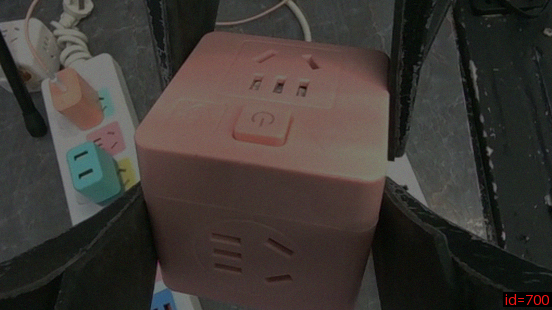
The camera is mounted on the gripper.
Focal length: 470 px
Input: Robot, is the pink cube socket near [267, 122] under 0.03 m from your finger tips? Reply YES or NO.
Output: NO
